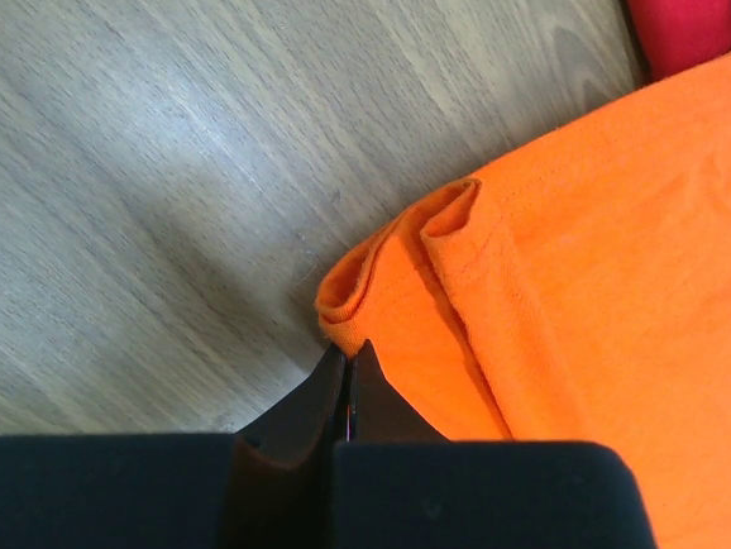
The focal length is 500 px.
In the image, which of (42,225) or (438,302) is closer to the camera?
(42,225)

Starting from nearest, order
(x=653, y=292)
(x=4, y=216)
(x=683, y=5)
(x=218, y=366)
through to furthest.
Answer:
(x=4, y=216) → (x=218, y=366) → (x=683, y=5) → (x=653, y=292)

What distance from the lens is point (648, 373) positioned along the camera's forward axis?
0.225 metres

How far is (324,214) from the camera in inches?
6.40

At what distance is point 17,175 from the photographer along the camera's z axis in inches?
5.18

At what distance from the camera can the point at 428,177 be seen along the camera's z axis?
0.571 ft

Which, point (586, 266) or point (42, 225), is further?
point (586, 266)

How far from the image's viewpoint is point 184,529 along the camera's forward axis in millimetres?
30

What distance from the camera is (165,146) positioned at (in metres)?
0.143

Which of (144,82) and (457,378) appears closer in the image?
(144,82)

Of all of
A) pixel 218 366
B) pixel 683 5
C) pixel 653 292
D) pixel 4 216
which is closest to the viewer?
pixel 4 216

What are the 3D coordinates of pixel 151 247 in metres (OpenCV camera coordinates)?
(-0.063, -0.008, 0.146)

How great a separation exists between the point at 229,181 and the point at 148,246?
1.19 inches

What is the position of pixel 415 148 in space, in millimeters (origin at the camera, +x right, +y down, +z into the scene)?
(17, -43, 171)

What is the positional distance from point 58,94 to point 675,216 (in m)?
0.232

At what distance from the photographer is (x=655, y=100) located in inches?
7.09

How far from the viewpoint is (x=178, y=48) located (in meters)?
0.141

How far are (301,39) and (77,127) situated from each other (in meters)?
0.069

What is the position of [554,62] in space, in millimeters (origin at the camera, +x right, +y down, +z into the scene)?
(71, -80, 186)

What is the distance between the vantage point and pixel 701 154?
0.678 ft

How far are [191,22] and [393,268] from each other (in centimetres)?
9.3

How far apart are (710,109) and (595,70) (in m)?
0.047

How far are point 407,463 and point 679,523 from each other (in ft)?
0.972
